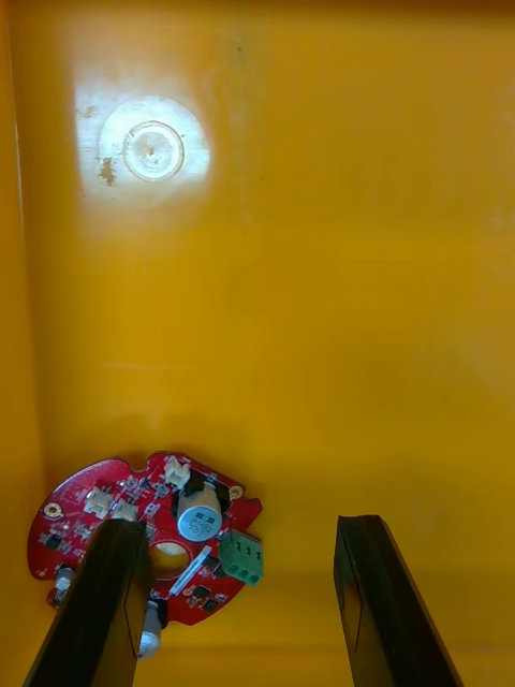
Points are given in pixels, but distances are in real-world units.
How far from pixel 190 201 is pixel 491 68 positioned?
0.367 feet

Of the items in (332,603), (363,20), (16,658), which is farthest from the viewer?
(332,603)

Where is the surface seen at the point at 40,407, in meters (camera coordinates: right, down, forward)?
(-0.080, 0.029, 0.163)

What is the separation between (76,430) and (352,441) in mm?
110

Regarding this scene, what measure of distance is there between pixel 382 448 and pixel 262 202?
0.352ft

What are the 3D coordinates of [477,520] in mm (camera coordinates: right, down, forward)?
(99, 80, 178)

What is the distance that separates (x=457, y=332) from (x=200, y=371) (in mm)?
100

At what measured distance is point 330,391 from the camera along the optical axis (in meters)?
0.165

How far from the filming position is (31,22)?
0.136 metres

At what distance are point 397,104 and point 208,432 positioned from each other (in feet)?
0.450

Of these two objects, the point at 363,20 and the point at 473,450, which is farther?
the point at 473,450

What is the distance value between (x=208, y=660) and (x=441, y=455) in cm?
13.7

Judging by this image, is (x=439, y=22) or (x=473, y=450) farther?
(x=473, y=450)

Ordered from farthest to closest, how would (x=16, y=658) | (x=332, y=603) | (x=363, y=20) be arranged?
(x=332, y=603) → (x=16, y=658) → (x=363, y=20)

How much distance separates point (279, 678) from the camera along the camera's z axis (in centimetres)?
18.4

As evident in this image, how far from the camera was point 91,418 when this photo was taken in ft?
0.542

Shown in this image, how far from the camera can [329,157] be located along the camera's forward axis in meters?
0.146

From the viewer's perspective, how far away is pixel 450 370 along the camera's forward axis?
0.164m

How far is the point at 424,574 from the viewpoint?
18.4 centimetres

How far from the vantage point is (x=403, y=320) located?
159 millimetres

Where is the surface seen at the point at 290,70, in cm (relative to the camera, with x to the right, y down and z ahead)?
(1.4, -8.8, 14.0)

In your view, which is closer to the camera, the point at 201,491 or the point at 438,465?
the point at 201,491

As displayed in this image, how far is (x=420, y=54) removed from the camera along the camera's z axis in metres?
0.140
